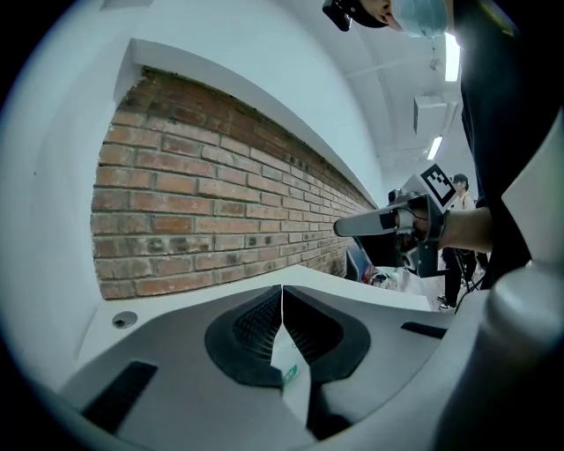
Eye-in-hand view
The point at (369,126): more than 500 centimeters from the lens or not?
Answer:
nope
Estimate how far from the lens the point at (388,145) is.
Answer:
It's about 283 centimeters away.
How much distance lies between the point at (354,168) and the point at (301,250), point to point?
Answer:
About 91 centimeters apart.
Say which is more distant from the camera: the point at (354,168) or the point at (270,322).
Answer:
The point at (354,168) is further.
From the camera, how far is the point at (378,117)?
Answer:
Close to 203 centimeters.
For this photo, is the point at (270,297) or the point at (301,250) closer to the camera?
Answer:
The closer one is the point at (270,297).
